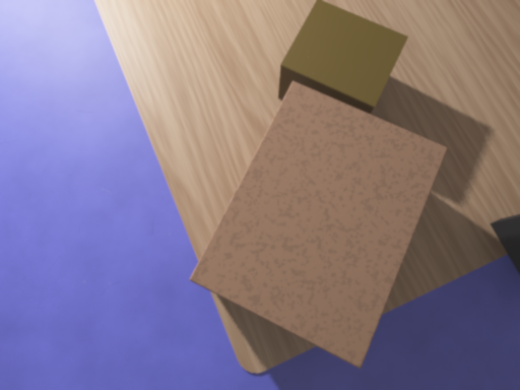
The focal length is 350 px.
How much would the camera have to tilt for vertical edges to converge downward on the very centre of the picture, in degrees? 13°
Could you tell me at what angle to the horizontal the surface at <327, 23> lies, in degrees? 0°
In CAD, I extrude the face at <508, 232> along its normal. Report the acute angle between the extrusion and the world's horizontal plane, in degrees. 0°
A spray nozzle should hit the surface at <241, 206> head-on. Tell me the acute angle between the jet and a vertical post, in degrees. 0°
